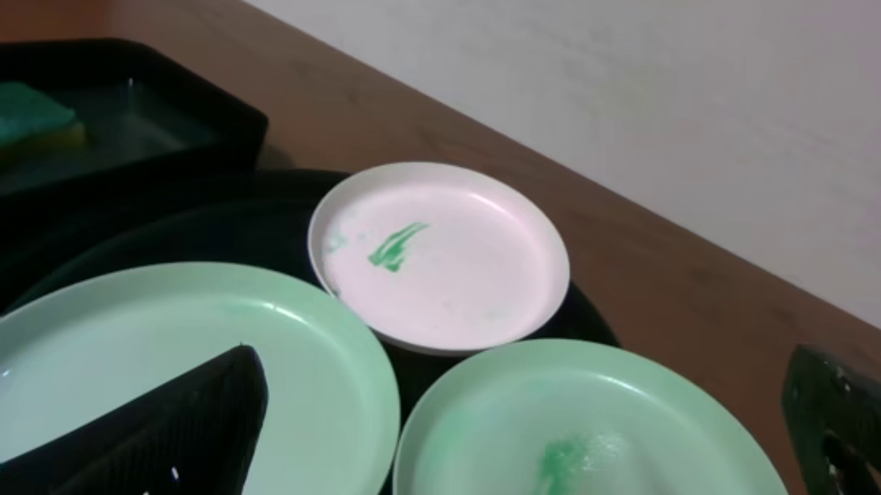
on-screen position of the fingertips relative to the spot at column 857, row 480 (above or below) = above
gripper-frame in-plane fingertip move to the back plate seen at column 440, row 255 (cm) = left: 5.6 / down: 12.5
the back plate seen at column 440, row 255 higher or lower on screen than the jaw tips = higher
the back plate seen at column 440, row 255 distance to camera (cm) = 38.4
